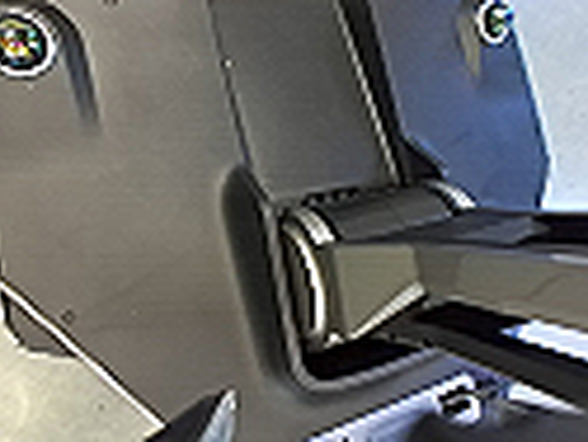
Give the depth of pixel (x=129, y=68) relative to the camera. Reply in plain English. From the viewpoint of this photo, pixel (x=129, y=68) is 39.4 cm away.
Estimate how far pixel (x=486, y=256) lies from pixel (x=246, y=209) in the physical scene. Reply in plain English. distance from pixel (x=246, y=209) to pixel (x=486, y=256) is roughly 22.5 cm
How far is pixel (x=129, y=68) to pixel (x=181, y=387)? Reply in plain English. In the real scene, pixel (x=129, y=68) and pixel (x=181, y=387) are separated by 29.4 cm, point to point.
how far pixel (x=134, y=251) from pixel (x=421, y=383)
Reply in plain English. Pixel (x=134, y=251) and pixel (x=421, y=383) are 32.9 cm apart.
Compute the depth of pixel (x=134, y=251) in camera coordinates. Reply in plain English. In this image, the depth of pixel (x=134, y=251) is roughly 37.7 cm.
What's the camera's distance to pixel (x=421, y=383)? Reply in plain English. Pixel (x=421, y=383) is at a depth of 46.5 cm.
From the camera's point of view, is pixel (x=181, y=387) or pixel (x=317, y=30) farther away? Reply in plain English. From the camera's viewpoint, the farther of pixel (x=317, y=30) and pixel (x=181, y=387) is pixel (x=317, y=30).
Please compare pixel (x=246, y=209) and pixel (x=486, y=256) and say which is nearer to the camera. Reply in plain English. The nearer to the camera, of pixel (x=246, y=209) and pixel (x=486, y=256), is pixel (x=486, y=256).
